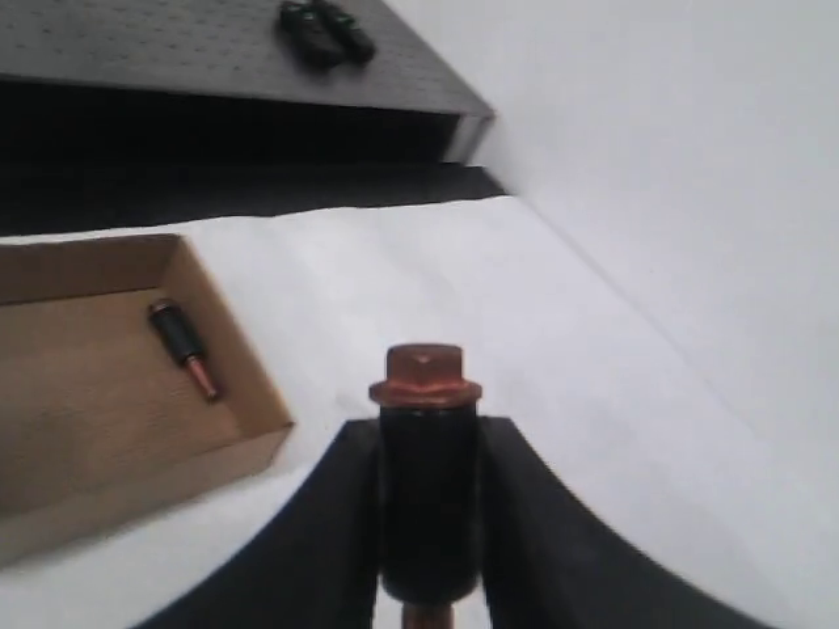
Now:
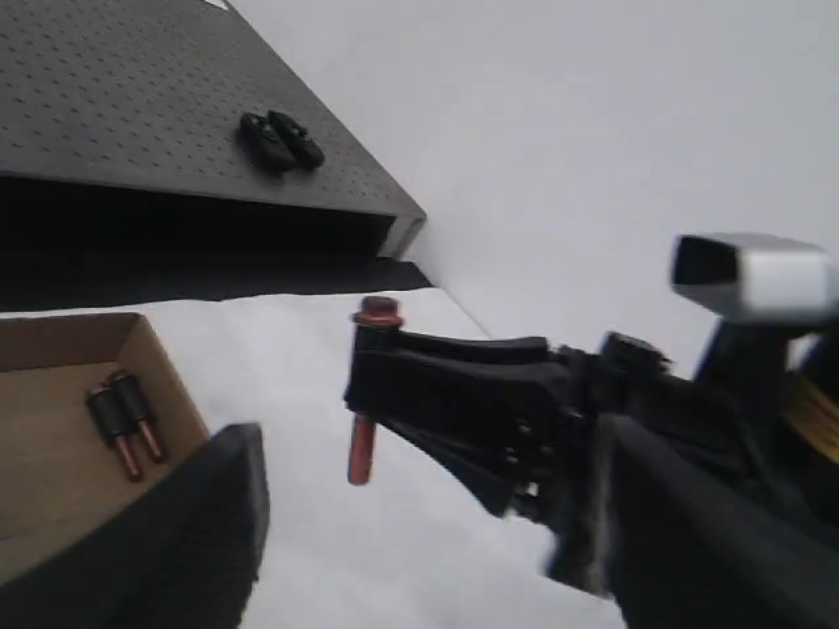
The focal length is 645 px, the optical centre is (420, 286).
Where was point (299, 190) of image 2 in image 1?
[350, 87]
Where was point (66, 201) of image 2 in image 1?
[86, 109]
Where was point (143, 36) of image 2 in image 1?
out of view
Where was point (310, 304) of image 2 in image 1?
[372, 218]
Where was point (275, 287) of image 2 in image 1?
[332, 201]
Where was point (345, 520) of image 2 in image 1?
hidden
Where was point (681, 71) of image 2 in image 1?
out of view
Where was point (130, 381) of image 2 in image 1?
[175, 314]
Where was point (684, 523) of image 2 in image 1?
on the gripper
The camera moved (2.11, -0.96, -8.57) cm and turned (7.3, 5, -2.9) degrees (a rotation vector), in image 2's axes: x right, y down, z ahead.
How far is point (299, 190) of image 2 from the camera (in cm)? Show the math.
In image 1: (350, 87)
Lens distortion: small
With the camera's turn undone = (350, 87) rotated by (-7.3, -5, 2.9) degrees = (303, 168)
Disparity in y = 168 - 190 = -22 px
Pixels from centre = 168 - 286 = -118 px
Depth = (focal length · move down - pixels from centre · move ahead) / disparity = (645 · (-0.96) - (-118) · (-8.57)) / (-22) = (-619.2 - 1011.26) / (-22) = -1630.46 / (-22) = 74.1 cm
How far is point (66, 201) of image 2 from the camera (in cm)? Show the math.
In image 1: (86, 109)
Lens distortion: small
With the camera's turn undone = (86, 109) rotated by (-7.3, -5, 2.9) degrees = (30, 170)
Disparity in x = 30 - 66 = -36 px
Pixels from centre = 30 - 420 = -390 px
Depth = (focal length · move right - pixels from centre · move ahead) / disparity = (645 · 2.11 - (-390) · (-8.57)) / (-36) = (1360.95 - 3342.3) / (-36) = -1981.35 / (-36) = 55.0 cm
